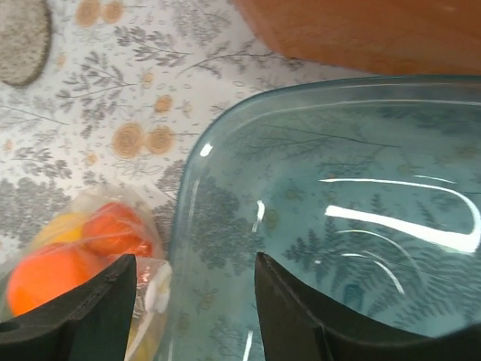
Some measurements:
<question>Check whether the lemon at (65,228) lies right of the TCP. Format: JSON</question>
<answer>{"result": false}</answer>
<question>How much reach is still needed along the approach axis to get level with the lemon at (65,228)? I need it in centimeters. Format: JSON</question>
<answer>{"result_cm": 12}</answer>
